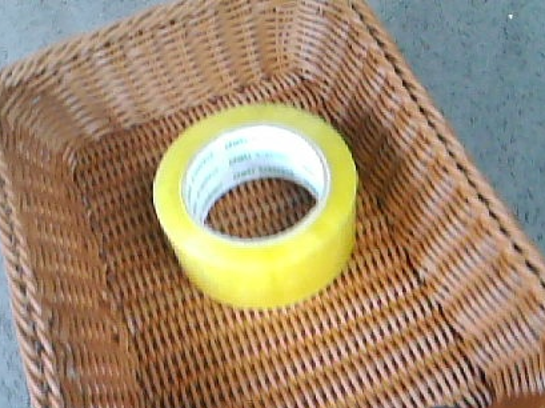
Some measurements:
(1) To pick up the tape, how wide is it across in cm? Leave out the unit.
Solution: 10.5
